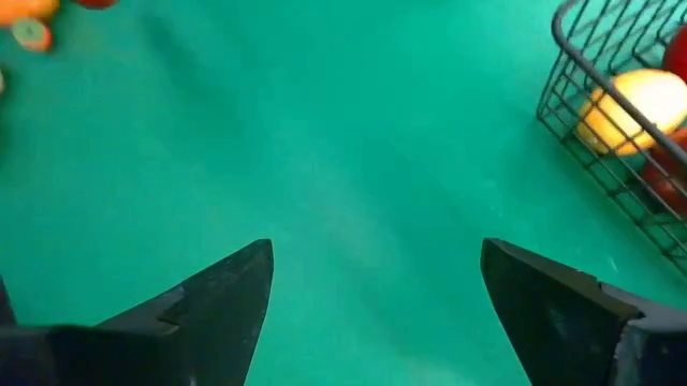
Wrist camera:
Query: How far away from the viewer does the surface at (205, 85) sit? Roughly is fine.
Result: approximately 39cm
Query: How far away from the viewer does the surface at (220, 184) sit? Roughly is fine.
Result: approximately 36cm
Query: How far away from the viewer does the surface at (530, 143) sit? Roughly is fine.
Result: approximately 31cm
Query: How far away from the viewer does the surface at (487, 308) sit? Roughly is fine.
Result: approximately 29cm
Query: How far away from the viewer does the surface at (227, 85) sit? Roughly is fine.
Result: approximately 39cm
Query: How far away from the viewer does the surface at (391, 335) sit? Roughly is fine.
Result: approximately 29cm
